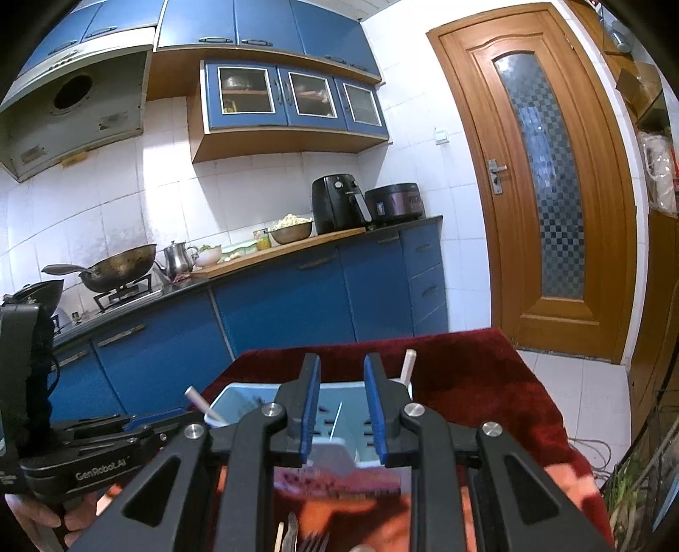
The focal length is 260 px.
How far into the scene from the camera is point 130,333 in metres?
0.49

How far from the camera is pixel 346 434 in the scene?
22.4 cm

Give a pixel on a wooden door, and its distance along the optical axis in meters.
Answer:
[548, 178], 0.846 meters

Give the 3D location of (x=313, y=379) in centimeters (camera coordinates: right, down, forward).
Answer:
(-1.1, 3.3, 9.8)

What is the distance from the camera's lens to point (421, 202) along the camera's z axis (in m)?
1.36

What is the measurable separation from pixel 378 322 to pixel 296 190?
33.45 inches

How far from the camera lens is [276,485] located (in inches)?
8.61

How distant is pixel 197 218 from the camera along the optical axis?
3.383 ft

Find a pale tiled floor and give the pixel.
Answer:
[594,382]

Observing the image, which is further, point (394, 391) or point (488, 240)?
point (488, 240)

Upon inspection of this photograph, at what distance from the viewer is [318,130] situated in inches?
41.93

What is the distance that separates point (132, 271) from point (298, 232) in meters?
0.67

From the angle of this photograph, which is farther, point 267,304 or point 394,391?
point 267,304

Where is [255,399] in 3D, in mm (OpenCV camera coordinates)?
(-92, 113, 255)

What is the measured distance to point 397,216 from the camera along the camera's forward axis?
130.1 cm

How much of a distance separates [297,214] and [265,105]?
63.3 centimetres

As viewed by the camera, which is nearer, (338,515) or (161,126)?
(338,515)

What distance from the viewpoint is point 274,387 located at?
24.5cm

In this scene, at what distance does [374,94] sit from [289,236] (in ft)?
3.72
